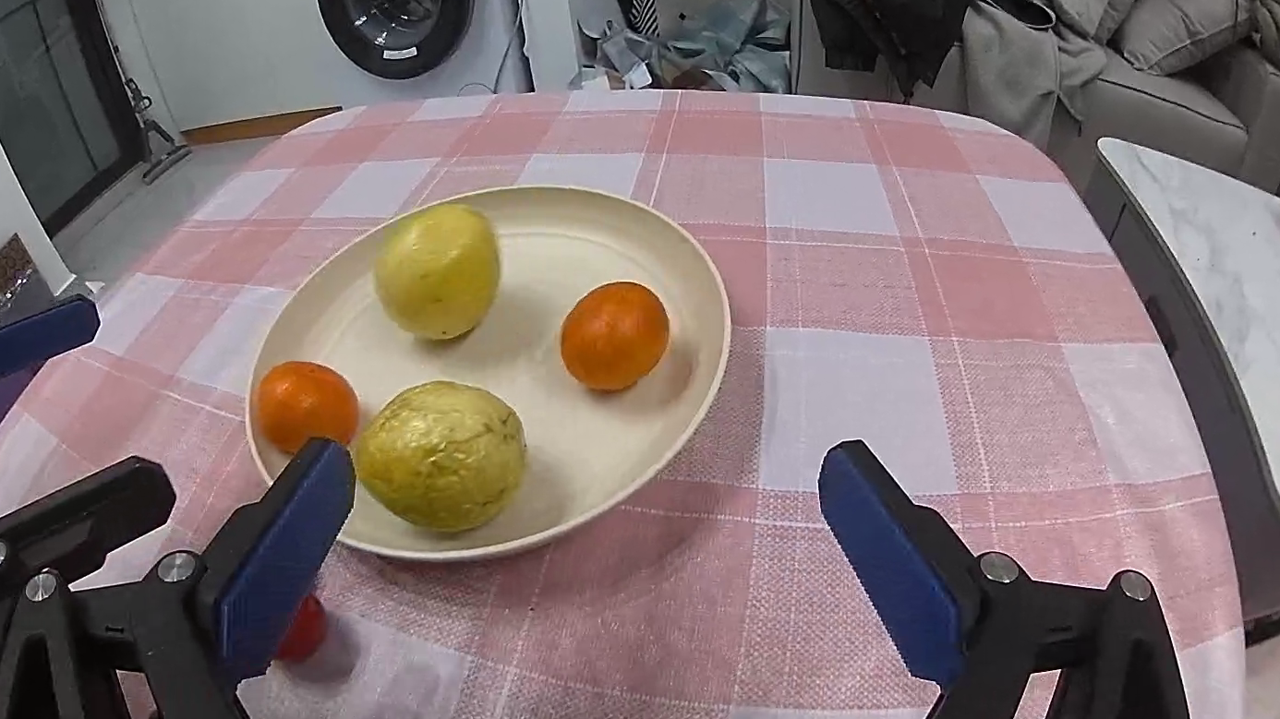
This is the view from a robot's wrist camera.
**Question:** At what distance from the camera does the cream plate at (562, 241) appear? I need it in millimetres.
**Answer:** 292 mm

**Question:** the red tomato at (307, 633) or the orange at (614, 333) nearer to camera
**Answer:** the red tomato

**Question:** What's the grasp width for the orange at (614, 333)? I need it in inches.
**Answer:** 1.7 in

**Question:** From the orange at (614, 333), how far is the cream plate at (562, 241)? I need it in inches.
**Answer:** 3.9 in

